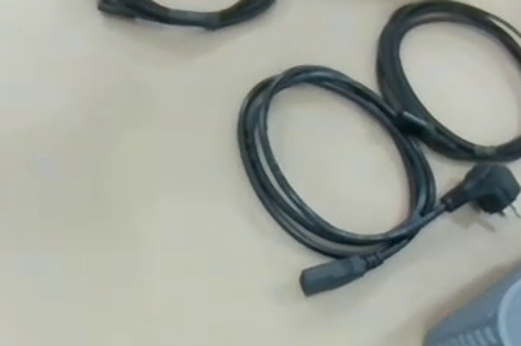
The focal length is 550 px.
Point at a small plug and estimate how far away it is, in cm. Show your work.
Position in the image: (488, 185)
Edges: (480, 164), (480, 210)
Size in pixels = 210 - 164 = 46 px
Real size ≈ 3.6 cm
Depth = focal length * real size / size in pixels = 550 * 3.6 / 46 = 43.0 cm
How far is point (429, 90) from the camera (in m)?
0.452
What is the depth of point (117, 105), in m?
0.413
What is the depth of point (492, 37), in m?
0.480
